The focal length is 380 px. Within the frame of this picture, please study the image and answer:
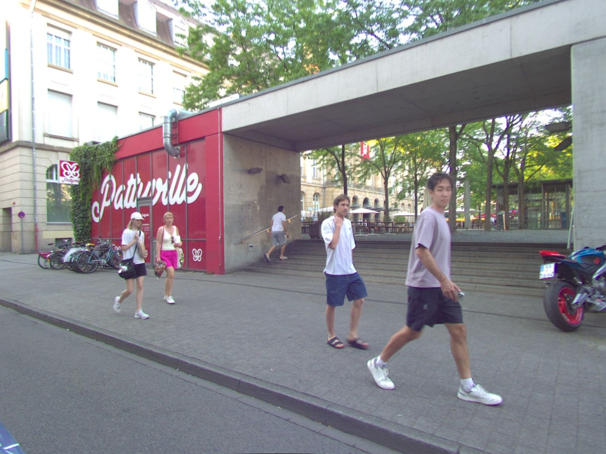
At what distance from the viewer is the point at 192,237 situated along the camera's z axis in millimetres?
12166

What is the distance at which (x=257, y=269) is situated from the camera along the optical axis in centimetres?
1155

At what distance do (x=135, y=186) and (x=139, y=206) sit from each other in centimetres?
86

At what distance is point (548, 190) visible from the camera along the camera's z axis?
134 ft

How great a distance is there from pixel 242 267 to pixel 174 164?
4.28 m

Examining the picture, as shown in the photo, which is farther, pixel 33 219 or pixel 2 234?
pixel 2 234

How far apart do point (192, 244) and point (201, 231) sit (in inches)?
25.0

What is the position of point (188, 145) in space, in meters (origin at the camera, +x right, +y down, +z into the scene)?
(-3.82, -2.61, 12.26)

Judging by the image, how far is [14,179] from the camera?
79.8ft

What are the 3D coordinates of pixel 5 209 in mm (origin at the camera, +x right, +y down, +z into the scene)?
(-21143, -1221, 25548)

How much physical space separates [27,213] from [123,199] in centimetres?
1461

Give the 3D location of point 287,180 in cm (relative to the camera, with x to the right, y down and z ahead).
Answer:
(-58, -160, 1322)

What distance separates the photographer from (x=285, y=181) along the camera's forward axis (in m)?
13.1

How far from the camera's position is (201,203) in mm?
11868

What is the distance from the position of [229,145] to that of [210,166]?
2.89 ft

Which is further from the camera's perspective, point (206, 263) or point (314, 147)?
point (314, 147)

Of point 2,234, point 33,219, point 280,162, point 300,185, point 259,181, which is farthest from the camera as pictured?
point 2,234

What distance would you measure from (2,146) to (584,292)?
3367 centimetres

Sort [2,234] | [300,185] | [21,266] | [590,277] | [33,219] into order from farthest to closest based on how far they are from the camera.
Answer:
[2,234], [33,219], [21,266], [300,185], [590,277]

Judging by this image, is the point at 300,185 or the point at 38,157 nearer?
the point at 300,185

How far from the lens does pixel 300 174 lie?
14.4 metres

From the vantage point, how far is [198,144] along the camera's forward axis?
1198cm

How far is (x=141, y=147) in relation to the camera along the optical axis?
1372cm
